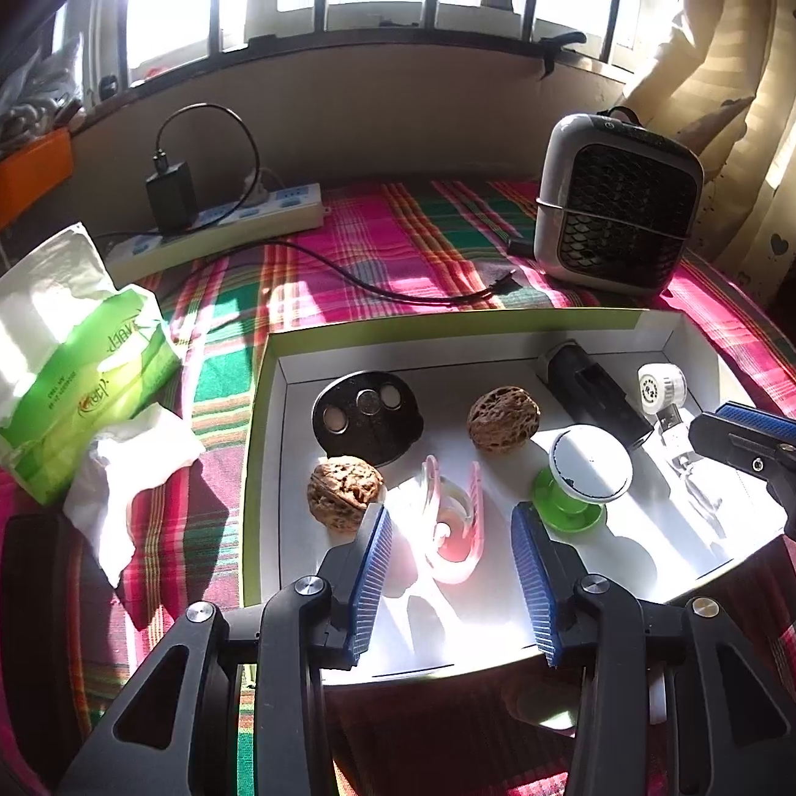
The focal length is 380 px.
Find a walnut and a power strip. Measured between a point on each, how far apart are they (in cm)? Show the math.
Walnut: at (503, 418), depth ≈ 14.9 cm
Power strip: at (288, 211), depth ≈ 28.3 cm
Offset across the image ≈ 25.0 cm
Depth offset = 28.3 - 14.9 = 13.4 cm
Total distance = sqrt(offset across the image^2 + depth offset^2) = sqrt(25.0^2 + 13.4^2) = 28.4 cm
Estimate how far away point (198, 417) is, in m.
0.168
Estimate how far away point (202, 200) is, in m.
0.360
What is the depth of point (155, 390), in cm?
17.1
